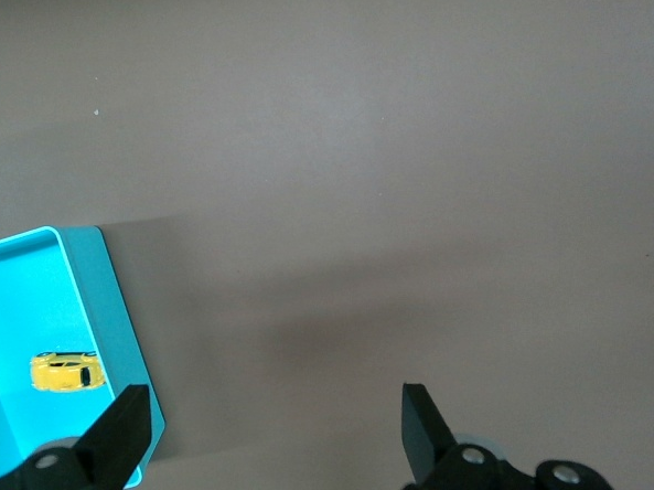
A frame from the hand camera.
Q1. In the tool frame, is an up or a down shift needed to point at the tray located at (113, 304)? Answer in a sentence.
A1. You'd move down.

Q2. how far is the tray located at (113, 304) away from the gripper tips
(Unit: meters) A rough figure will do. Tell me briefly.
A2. 0.45 meters away.

